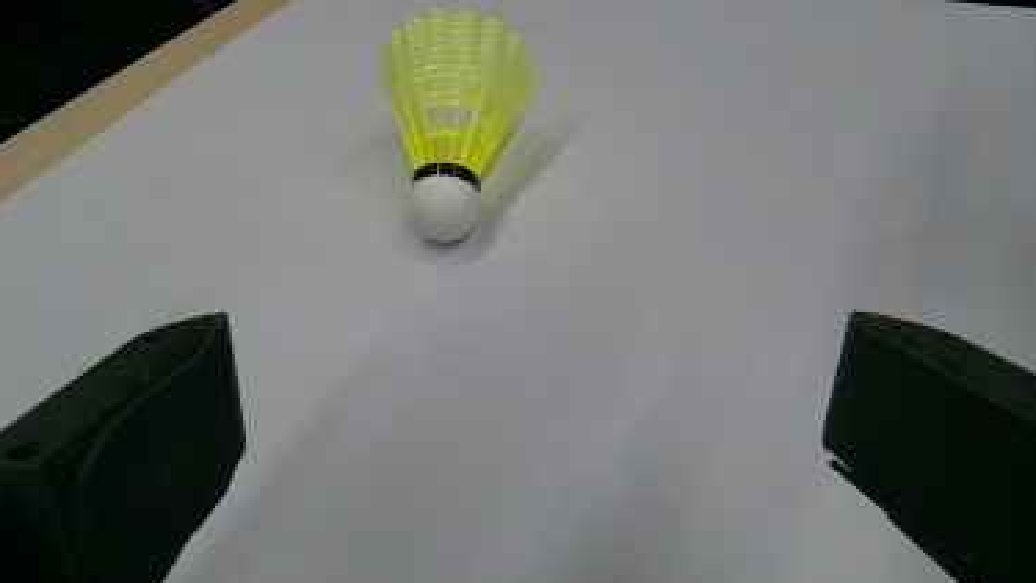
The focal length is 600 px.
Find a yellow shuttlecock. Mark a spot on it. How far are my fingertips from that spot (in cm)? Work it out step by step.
Where the fingertips would meet: at (545, 342), depth: about 11.2 cm
Yellow shuttlecock: at (457, 62), depth: about 22.7 cm
Ahead = object depth - fingertip depth = 22.7 - 11.2 = 11.5 cm
Right of the fingertips: about -2.3 cm
Down from the fingertips: about -10.4 cm
Total distance = sqrt(ahead^2 + right^2 + down^2) = sqrt(11.5^2 + (-2.3)^2 + (-10.4)^2) = 15.7 cm
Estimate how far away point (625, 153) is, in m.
0.264
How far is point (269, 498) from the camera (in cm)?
17.6
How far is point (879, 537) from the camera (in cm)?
15.5
